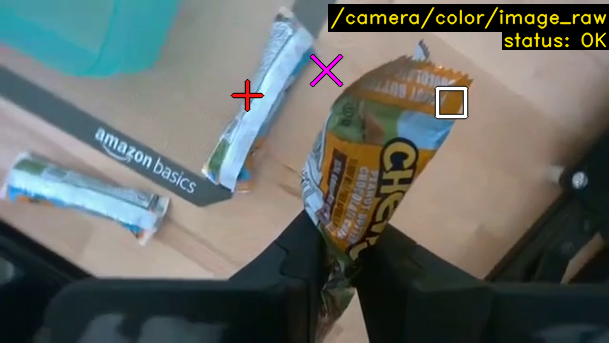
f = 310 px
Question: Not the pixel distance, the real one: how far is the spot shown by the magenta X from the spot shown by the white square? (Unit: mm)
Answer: 182

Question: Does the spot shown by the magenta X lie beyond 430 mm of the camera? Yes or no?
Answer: No.

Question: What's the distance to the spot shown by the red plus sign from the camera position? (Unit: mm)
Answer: 218

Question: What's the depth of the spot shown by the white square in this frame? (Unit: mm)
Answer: 63

